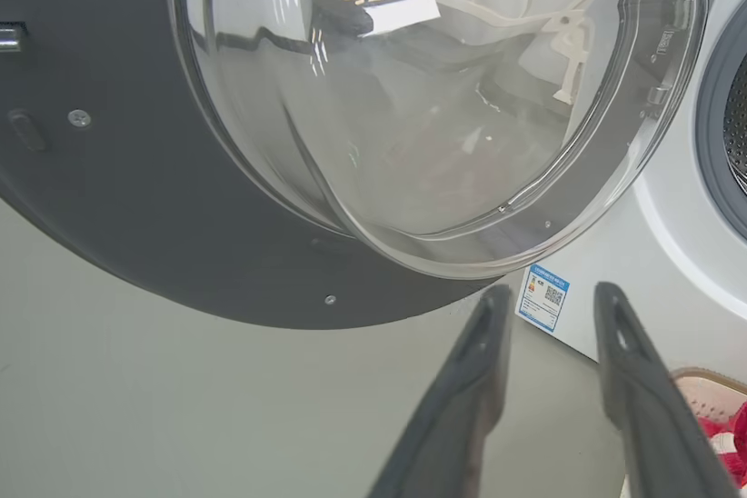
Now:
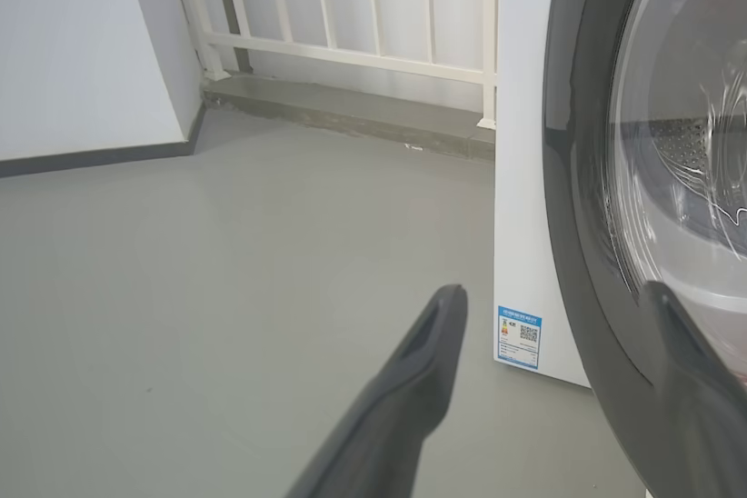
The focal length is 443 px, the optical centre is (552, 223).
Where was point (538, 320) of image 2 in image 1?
[566, 285]
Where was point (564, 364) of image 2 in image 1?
[577, 332]
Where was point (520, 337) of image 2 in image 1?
[544, 297]
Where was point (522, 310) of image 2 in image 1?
[554, 272]
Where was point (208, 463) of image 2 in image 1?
[244, 331]
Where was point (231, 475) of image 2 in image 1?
[261, 347]
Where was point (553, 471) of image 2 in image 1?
[545, 425]
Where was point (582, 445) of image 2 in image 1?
[578, 411]
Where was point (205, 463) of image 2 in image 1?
[242, 331]
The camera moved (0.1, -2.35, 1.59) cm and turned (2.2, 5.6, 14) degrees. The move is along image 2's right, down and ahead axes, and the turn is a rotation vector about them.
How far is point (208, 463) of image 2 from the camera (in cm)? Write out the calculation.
Match in image 1: (244, 331)
Lens distortion: too large to triangulate
Estimated depth: about 53.2 cm
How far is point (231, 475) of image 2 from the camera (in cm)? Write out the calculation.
Match in image 1: (261, 347)
Lens distortion: too large to triangulate
Estimated depth: about 52.3 cm
